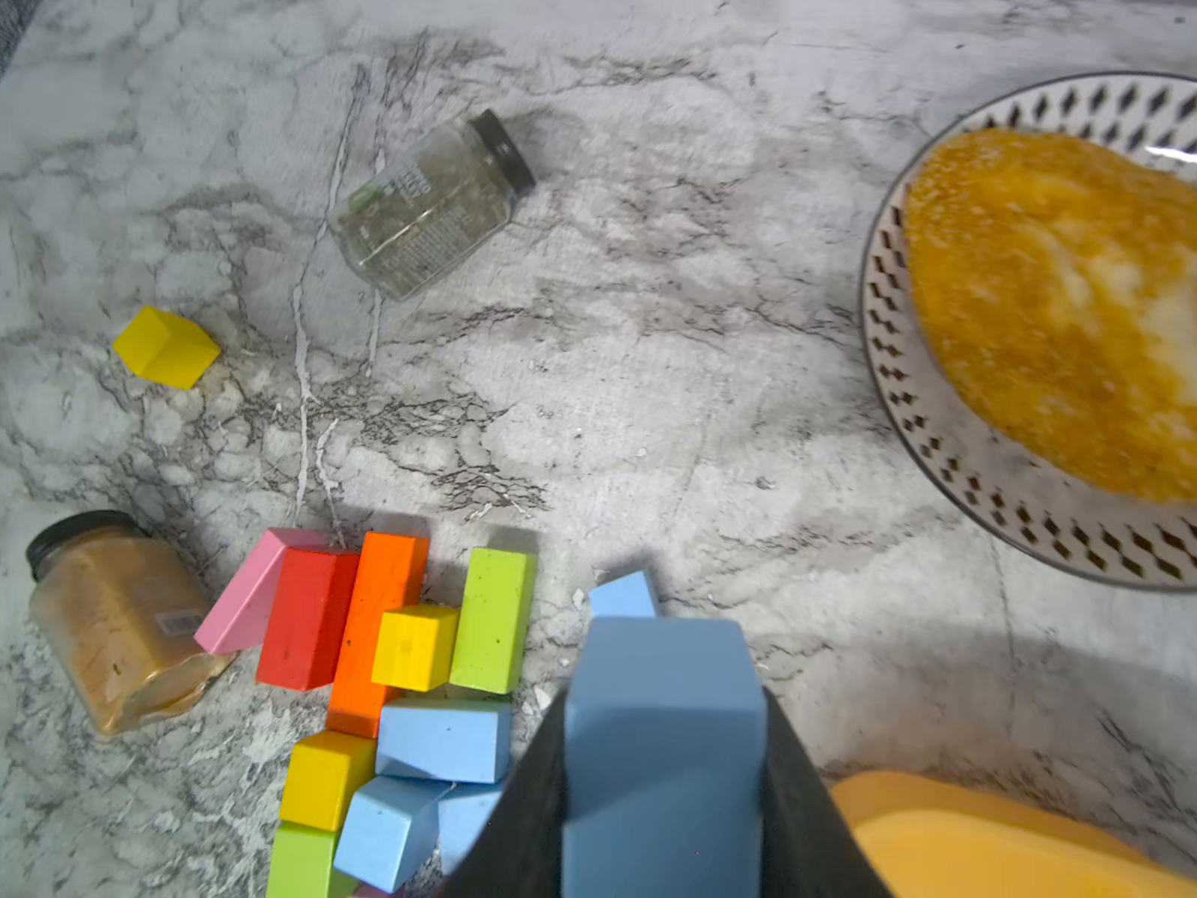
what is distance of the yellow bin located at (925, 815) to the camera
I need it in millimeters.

Its depth is about 157mm.

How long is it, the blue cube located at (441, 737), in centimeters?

6.4cm end to end.

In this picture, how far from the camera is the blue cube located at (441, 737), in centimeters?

Looks like 23.6cm.

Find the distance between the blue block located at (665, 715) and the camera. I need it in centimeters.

Close to 7.5cm.

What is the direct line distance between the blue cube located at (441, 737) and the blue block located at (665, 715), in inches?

Looks like 8.4in.

